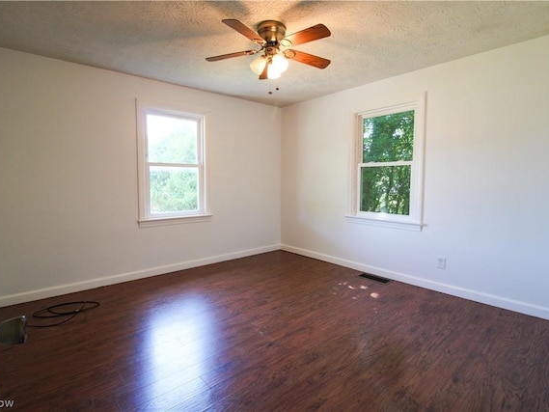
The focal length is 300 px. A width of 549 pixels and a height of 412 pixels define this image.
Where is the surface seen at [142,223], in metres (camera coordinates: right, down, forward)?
(-1.68, 0.22, 3.73)

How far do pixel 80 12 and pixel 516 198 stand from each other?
4087 millimetres

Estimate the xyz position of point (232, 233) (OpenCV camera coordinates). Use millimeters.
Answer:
(-678, 429, 4696)

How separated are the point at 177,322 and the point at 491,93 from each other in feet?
12.2

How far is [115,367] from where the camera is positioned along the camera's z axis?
201 cm

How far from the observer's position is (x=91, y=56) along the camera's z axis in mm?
2994

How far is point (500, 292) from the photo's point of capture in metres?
3.04

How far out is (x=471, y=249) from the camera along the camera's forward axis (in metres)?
3.21

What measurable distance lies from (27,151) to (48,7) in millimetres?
1470

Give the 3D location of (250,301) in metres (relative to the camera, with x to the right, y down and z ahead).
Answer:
(-0.26, 1.00, 3.11)

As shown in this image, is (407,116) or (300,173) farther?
(300,173)

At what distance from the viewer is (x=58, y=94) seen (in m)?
3.08

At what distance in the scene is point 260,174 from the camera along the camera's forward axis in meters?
5.01

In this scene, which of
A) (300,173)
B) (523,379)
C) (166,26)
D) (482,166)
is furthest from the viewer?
(300,173)

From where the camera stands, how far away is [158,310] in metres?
2.88

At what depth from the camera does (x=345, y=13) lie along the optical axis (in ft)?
7.55

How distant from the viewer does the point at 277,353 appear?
2.20 metres

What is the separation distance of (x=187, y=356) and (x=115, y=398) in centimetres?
53

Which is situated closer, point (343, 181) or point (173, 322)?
point (173, 322)

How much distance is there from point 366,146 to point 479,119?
135cm

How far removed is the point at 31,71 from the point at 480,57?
4515 millimetres

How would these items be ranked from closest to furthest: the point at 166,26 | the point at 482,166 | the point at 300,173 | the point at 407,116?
the point at 166,26 → the point at 482,166 → the point at 407,116 → the point at 300,173

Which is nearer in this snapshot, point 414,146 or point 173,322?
point 173,322
